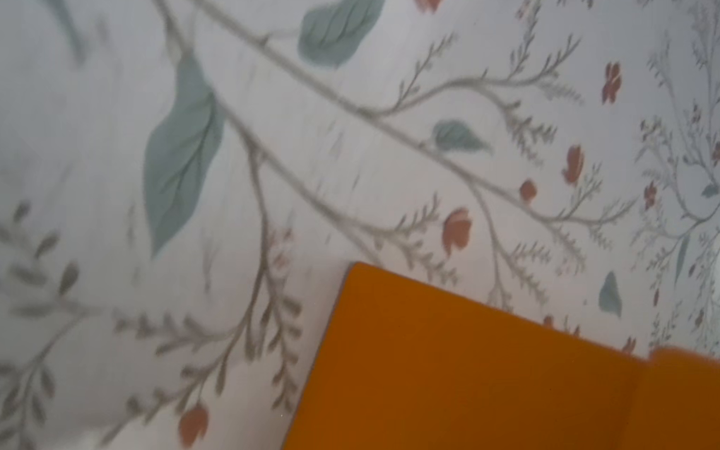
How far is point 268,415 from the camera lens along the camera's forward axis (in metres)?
0.13

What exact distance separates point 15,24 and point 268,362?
9.0cm

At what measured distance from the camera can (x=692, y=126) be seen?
0.28 meters

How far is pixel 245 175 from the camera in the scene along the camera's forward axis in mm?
113

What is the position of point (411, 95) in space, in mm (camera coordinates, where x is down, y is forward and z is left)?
(-36, 145, -14)

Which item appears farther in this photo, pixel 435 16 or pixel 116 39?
pixel 435 16

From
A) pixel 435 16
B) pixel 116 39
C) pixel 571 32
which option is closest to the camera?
pixel 116 39

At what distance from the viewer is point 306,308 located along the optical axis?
131 mm

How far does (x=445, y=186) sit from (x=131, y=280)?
10.2 centimetres

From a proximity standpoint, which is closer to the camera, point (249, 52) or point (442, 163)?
point (249, 52)

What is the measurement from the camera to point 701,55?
10.86 inches

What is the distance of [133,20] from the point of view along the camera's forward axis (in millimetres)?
93

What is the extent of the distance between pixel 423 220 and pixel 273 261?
0.183 feet

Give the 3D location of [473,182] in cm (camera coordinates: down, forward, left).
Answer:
(-1.3, 17.0, -3.8)

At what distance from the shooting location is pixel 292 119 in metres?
0.12

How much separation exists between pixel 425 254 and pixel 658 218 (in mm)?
181

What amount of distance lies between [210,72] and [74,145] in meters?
0.03

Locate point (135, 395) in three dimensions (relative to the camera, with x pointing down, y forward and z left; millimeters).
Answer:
(37, 103, 52)

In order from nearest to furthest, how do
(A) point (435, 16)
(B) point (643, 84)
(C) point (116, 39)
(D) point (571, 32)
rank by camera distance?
(C) point (116, 39) < (A) point (435, 16) < (D) point (571, 32) < (B) point (643, 84)

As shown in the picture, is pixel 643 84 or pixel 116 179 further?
pixel 643 84

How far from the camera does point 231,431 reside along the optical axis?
121 mm

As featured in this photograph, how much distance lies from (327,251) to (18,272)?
2.90 inches

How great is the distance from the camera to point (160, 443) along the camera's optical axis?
4.26 inches
